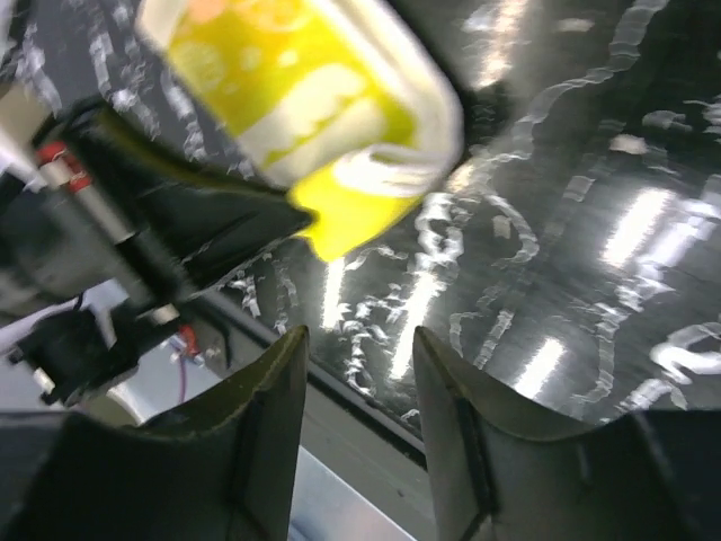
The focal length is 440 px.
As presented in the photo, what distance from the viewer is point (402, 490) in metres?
0.407

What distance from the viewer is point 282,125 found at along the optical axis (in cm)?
24.9

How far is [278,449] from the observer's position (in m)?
0.095

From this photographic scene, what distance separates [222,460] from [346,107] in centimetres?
19.5

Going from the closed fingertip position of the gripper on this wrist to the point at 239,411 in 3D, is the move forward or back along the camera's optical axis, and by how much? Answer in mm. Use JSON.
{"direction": "back", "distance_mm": 72}

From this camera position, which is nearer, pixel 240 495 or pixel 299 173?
pixel 240 495

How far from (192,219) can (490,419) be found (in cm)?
19.3

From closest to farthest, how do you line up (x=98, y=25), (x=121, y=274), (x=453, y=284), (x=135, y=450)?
(x=135, y=450)
(x=121, y=274)
(x=453, y=284)
(x=98, y=25)

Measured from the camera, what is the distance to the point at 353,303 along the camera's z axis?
12.46 inches

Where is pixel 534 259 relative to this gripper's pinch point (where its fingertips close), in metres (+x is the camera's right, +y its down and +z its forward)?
(0.085, -0.027, 0.066)

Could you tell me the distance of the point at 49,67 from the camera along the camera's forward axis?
1.351ft

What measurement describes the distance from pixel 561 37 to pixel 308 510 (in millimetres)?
612

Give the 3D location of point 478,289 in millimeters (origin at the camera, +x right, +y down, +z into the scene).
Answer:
(63, 8, 244)

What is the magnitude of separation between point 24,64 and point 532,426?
574mm

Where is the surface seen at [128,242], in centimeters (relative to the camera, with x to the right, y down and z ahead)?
(-11.2, -1.5, 20.8)

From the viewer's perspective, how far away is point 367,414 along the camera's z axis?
1.258 ft

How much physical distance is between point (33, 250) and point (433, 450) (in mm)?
193

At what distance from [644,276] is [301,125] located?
18.4 centimetres

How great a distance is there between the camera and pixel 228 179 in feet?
0.764

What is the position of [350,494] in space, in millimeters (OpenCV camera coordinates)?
(-15, 239, 479)

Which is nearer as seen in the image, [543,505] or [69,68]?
[543,505]

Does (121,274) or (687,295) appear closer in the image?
(687,295)

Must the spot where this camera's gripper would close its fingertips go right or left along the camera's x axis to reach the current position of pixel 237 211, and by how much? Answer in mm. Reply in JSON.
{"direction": "left", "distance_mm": 66}

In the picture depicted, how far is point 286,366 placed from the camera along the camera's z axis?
0.104 meters

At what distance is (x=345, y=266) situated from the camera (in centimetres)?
30.1

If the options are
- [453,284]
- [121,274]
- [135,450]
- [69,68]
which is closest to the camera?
[135,450]

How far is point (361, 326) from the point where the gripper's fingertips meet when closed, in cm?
17.6
